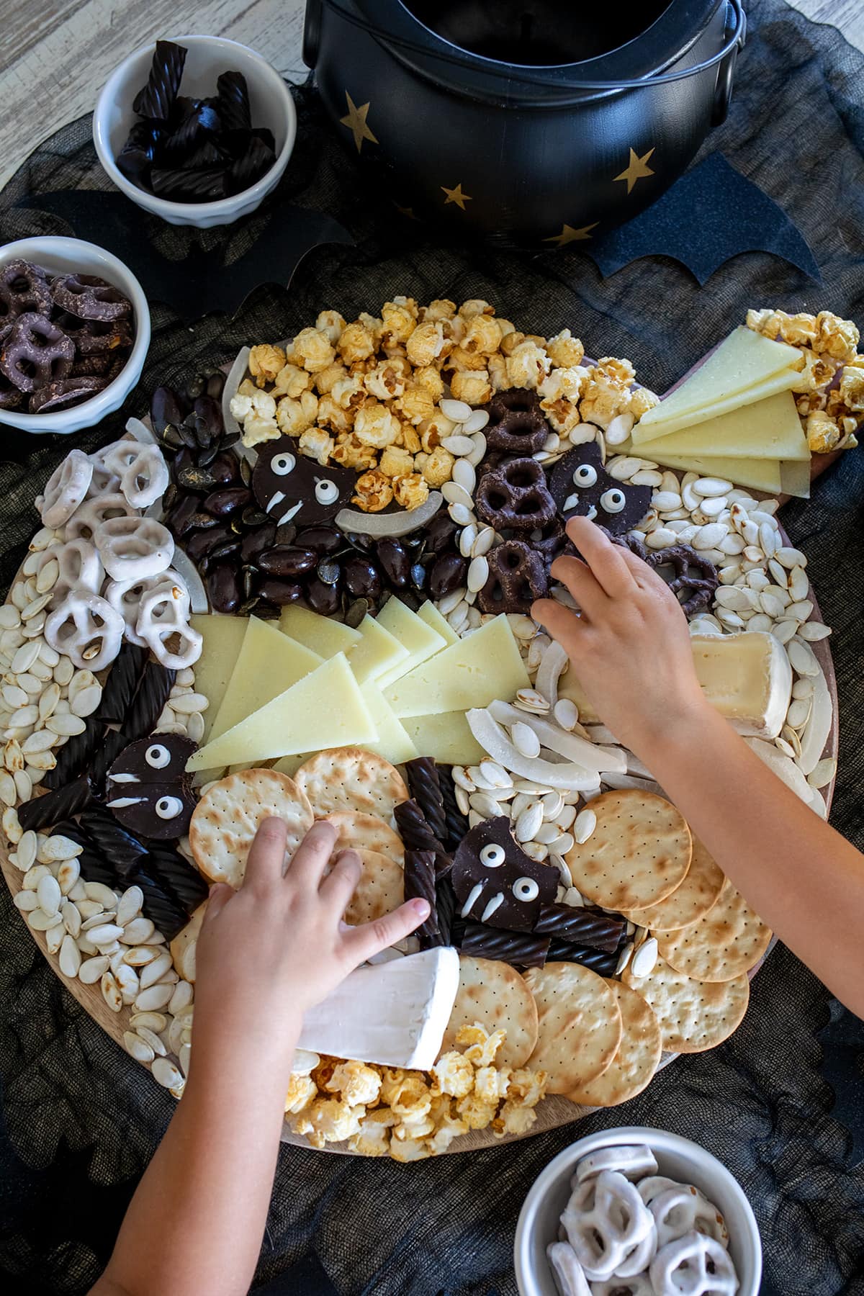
Which is more close to camera, the black felt bat cutout at pixel (199, 265) or the round cracker at pixel (631, 850)? The round cracker is the nearer one.
Give me the depth of pixel (78, 1053). Answer in centimetres. 82.6 centimetres.
Which one's further back, the white ceramic bowl at pixel (197, 86) or the wedge of brie cheese at pixel (387, 1011)? The white ceramic bowl is deeper.
Say which is nearer to the lens: pixel (219, 326) or pixel (581, 99). It's pixel (581, 99).
Find the distance between the yellow cheese slice at pixel (297, 721) and the camera. Answer in centimetres. Roughly 79.9 centimetres.
how far away is pixel (145, 599) from the camera in this shot
Answer in centimetres. About 80.8 centimetres from the camera.
